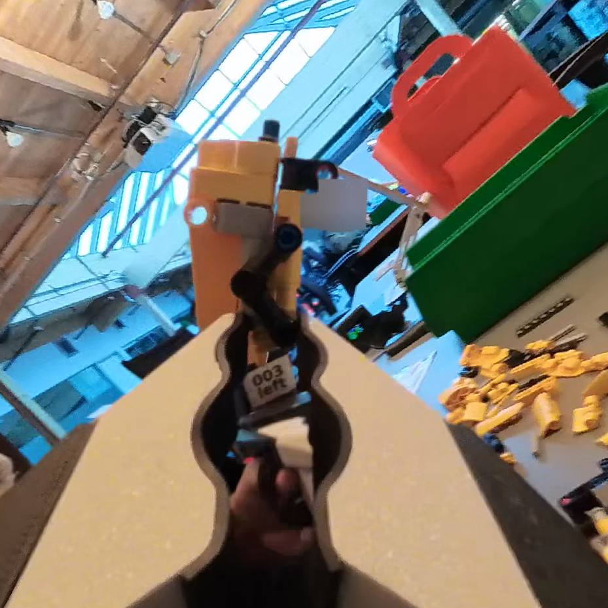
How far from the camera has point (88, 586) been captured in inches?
2.42

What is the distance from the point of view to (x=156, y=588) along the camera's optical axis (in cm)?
6.1

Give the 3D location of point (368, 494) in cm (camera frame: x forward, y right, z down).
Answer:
(7.8, 0.9, 3.0)

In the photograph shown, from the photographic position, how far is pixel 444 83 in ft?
3.523

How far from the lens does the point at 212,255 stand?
0.147 metres

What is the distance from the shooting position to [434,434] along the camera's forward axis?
3.59 inches

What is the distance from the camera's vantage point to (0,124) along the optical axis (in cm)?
429.5

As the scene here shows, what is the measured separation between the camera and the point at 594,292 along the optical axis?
0.468m

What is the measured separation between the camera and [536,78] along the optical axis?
1070 mm

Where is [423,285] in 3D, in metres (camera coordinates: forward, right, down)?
(0.568, 0.121, -0.012)

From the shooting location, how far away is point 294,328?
0.468ft
